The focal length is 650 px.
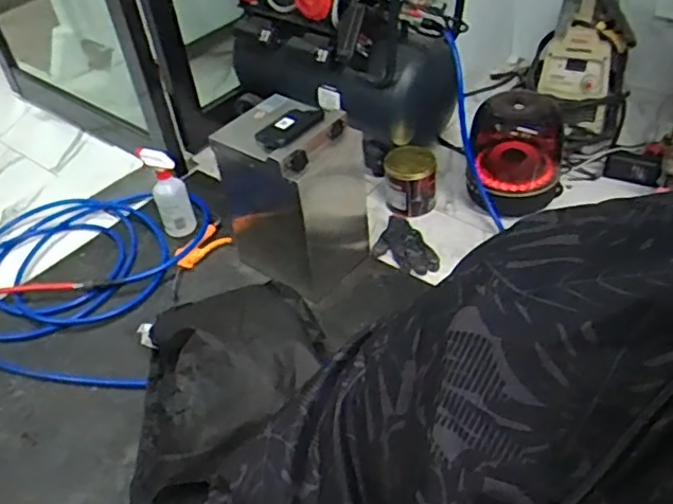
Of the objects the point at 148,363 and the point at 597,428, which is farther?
the point at 148,363

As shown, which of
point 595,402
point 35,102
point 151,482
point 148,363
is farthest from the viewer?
point 35,102

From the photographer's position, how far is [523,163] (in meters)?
1.470

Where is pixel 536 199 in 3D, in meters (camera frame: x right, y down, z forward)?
(0.447, -0.117, 1.447)

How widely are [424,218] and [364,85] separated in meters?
0.328

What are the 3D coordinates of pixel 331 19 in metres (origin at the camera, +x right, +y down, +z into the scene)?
(-0.011, -0.492, 1.372)

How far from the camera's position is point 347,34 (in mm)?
1400

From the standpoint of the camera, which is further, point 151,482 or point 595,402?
point 151,482

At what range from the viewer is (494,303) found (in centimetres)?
23.8

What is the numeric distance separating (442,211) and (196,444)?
779 mm

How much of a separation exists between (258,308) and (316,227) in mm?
425

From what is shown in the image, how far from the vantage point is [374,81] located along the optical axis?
143.5cm

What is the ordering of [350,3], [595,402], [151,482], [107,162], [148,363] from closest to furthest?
[595,402] < [151,482] < [148,363] < [350,3] < [107,162]

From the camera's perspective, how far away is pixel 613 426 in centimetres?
21.6

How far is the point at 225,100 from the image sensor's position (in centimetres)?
176.6

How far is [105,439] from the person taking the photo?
111.4 cm

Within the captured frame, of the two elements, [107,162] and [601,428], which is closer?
[601,428]

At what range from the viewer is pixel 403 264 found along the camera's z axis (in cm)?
134.1

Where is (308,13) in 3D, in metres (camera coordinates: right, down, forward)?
(-0.060, -0.518, 1.405)

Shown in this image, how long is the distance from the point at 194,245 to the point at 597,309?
1.267m

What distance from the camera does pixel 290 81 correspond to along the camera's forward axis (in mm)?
1496

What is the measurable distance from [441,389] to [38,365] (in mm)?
1144

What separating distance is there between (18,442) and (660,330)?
114.8 cm
